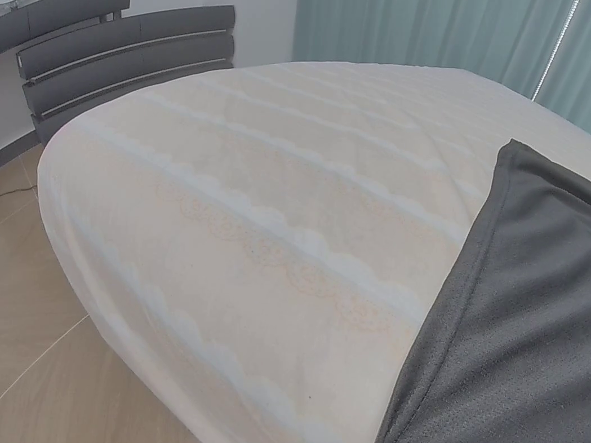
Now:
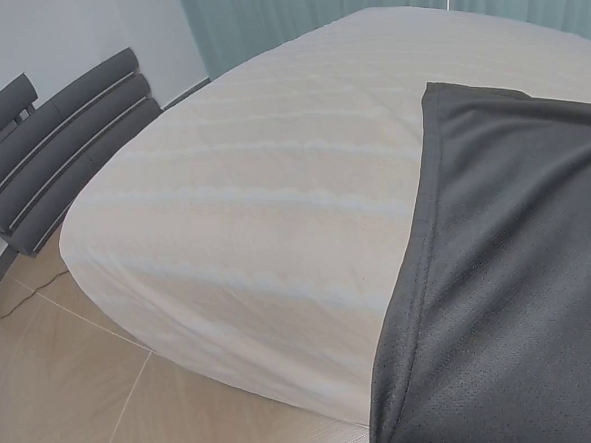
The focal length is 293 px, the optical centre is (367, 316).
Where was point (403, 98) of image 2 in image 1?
[467, 161]
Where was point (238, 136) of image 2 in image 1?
[261, 123]
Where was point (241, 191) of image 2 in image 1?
[219, 188]
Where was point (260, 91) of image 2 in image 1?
[318, 91]
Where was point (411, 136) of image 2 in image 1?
[461, 210]
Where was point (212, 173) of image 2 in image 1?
[205, 151]
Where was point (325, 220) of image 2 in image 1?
[297, 279]
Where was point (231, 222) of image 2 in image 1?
[182, 223]
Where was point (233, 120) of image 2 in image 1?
[270, 106]
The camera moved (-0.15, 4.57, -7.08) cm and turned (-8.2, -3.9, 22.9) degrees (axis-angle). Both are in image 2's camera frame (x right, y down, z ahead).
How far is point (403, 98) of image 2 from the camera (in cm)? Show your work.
Match in image 1: (467, 161)
Lens distortion: too large to triangulate
Estimated depth ~ 30.2 cm
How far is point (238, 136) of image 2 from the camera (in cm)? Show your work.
Match in image 1: (261, 123)
Lens distortion: too large to triangulate
Estimated depth ~ 28.4 cm
